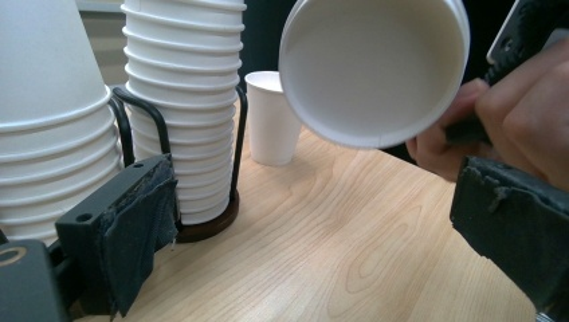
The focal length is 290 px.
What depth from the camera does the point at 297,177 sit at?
381 millimetres

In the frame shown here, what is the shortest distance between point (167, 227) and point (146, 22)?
158 mm

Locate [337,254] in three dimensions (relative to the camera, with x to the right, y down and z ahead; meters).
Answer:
(0.050, 0.089, 0.277)

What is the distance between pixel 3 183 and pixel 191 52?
124 mm

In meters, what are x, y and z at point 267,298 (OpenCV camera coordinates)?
(-0.013, 0.108, 0.228)

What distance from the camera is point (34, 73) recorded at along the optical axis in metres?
0.134

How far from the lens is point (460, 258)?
0.963ft

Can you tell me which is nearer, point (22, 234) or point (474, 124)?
point (474, 124)

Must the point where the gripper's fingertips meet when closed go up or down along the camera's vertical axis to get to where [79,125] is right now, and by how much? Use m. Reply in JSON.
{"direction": "up", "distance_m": 0.027}

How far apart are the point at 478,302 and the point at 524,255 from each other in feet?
0.772

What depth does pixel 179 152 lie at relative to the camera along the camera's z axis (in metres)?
0.228

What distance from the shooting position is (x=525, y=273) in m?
0.069

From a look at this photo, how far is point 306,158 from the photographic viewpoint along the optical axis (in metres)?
0.429

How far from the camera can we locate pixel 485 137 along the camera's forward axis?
0.428 feet

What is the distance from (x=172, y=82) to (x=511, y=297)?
338 mm

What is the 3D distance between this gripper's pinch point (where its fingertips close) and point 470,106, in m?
0.087

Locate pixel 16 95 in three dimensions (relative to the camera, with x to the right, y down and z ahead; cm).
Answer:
(-12.2, -3.0, 13.2)

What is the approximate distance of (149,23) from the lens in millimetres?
186

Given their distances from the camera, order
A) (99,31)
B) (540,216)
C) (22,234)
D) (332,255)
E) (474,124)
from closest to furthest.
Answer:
(540,216) → (474,124) → (22,234) → (332,255) → (99,31)

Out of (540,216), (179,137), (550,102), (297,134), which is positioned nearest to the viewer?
(540,216)

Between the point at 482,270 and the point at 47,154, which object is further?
the point at 482,270

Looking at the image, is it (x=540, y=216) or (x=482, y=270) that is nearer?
(x=540, y=216)

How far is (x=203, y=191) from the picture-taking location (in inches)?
10.12

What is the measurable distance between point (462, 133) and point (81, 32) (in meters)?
0.202

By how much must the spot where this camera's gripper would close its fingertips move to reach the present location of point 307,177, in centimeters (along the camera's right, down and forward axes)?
(2.1, 1.4, 27.1)

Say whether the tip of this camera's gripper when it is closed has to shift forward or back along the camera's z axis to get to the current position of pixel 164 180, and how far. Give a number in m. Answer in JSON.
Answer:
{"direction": "back", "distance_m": 0.029}

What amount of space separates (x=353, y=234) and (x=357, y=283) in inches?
2.41
